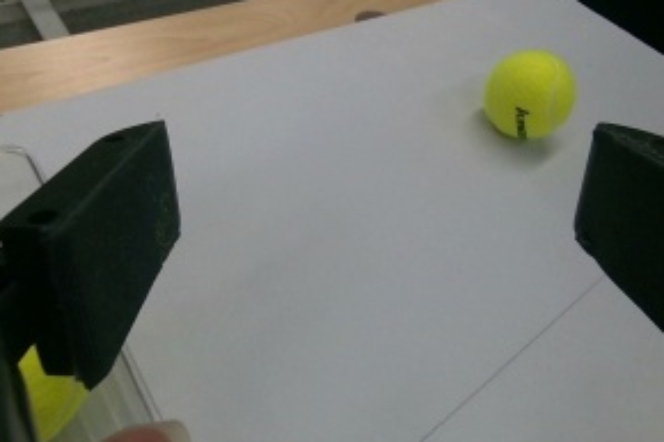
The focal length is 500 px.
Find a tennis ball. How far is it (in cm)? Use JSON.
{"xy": [530, 95], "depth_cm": 35.0}
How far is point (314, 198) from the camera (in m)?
0.31
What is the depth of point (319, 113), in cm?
37.0
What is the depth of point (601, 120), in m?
0.43
